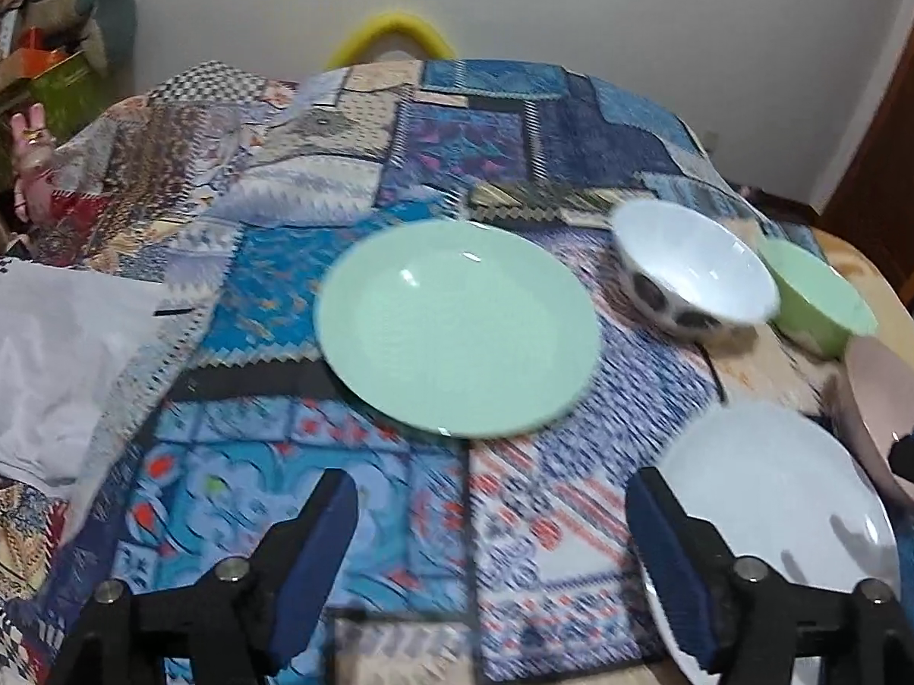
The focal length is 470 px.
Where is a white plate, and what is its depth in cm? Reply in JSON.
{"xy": [782, 511], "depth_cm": 22.8}
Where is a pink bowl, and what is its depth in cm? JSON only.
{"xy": [888, 413], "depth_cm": 29.8}
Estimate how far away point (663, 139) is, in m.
0.657
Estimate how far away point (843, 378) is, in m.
0.263
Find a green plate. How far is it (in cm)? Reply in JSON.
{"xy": [455, 329], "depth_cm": 29.9}
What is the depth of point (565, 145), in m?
0.622
